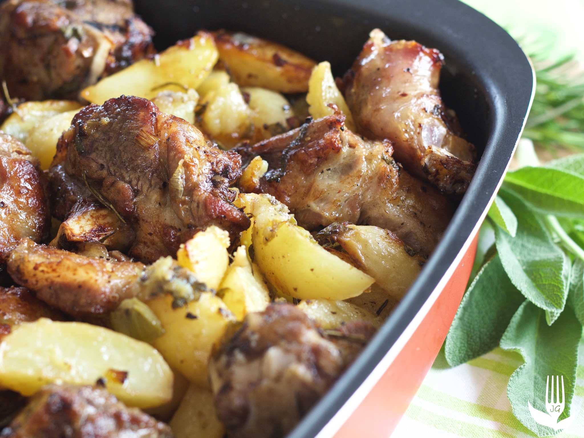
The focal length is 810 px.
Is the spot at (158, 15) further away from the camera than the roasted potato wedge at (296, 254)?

yes

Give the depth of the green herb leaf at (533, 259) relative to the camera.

29.5 centimeters

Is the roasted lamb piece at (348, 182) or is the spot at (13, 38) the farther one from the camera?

the spot at (13, 38)

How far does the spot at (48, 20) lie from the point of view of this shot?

33.8 centimeters

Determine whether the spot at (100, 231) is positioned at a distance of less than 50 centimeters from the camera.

yes

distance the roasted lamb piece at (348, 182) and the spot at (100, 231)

8.4 centimeters

